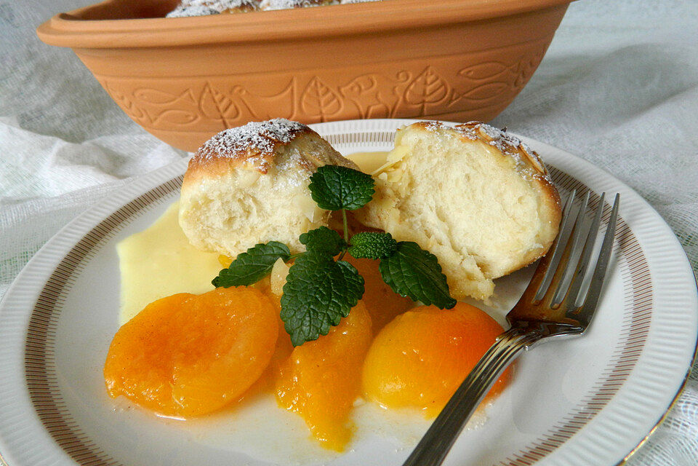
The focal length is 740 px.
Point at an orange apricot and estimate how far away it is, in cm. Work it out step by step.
Pixel: (193, 351)
Edge pixels: (107, 383), (277, 319)
Size in pixels = √((277 − 107)² + (383 − 319)²) = 182 px
Actual size ≈ 4.8 cm
Distance = focal length × actual size / size in pixels = 740 × 4.8 / 182 = 19.5 cm
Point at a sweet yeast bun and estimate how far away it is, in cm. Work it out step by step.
Pixel: (467, 202)
Edge pixels: (385, 164), (551, 242)
Size in pixels = √((551 − 385)² + (242 − 164)²) = 183 px
Actual size ≈ 5.5 cm
Distance = focal length × actual size / size in pixels = 740 × 5.5 / 183 = 22.2 cm
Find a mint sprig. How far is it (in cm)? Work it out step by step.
Pixel: (332, 277)
Edge pixels: (214, 279), (430, 253)
Size in pixels = √((430 − 214)² + (279 − 253)²) = 218 px
Actual size ≈ 6.0 cm
Distance = focal length × actual size / size in pixels = 740 × 6.0 / 218 = 20.4 cm
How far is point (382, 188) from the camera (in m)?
0.231
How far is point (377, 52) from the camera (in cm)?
28.2
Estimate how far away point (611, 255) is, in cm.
21.6
